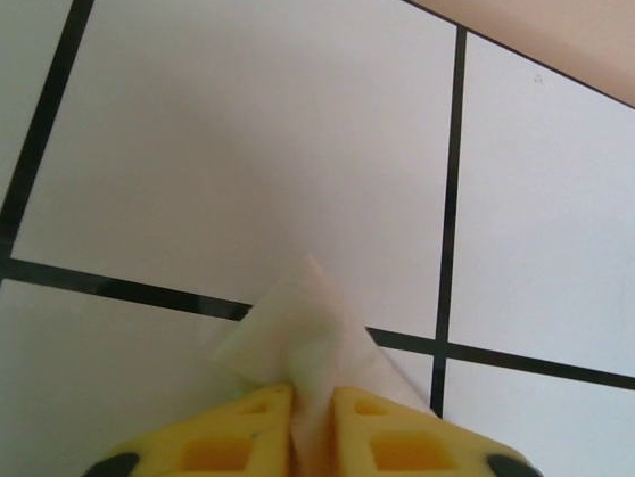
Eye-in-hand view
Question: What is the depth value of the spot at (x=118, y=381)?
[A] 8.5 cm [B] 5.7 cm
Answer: A

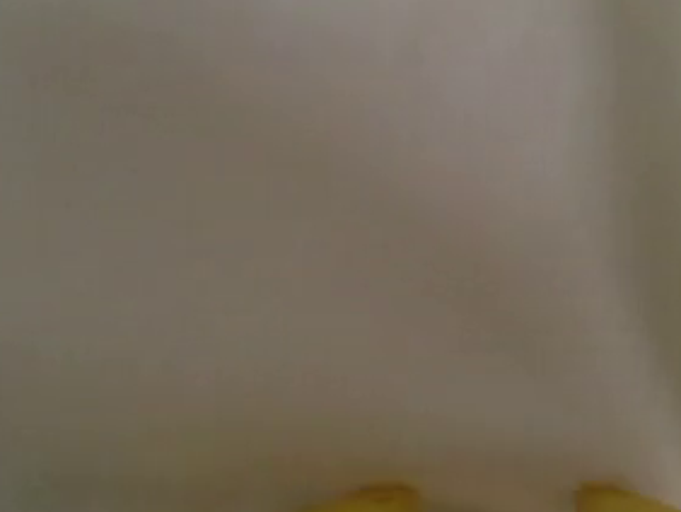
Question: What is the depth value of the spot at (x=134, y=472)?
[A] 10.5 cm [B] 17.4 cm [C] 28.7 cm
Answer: A

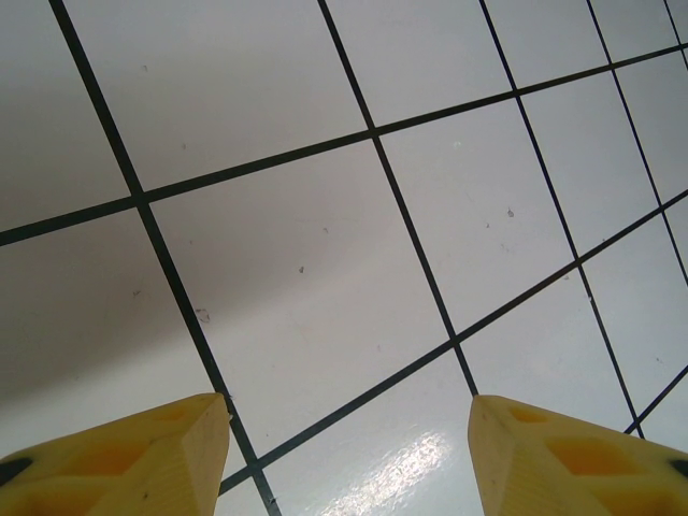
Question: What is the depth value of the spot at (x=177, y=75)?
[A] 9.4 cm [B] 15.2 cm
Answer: B

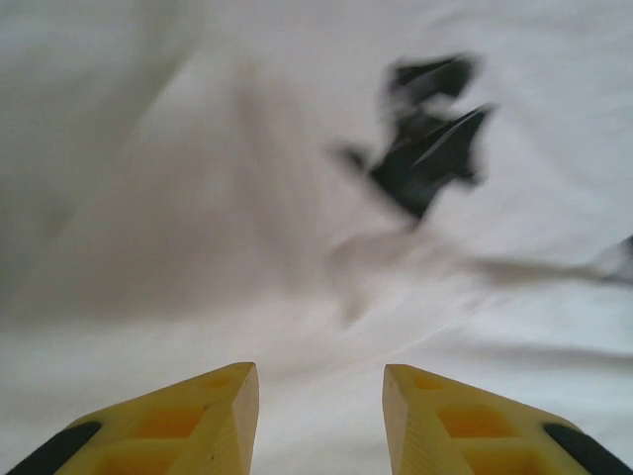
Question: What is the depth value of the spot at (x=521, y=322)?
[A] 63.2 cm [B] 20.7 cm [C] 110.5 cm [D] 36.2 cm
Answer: B

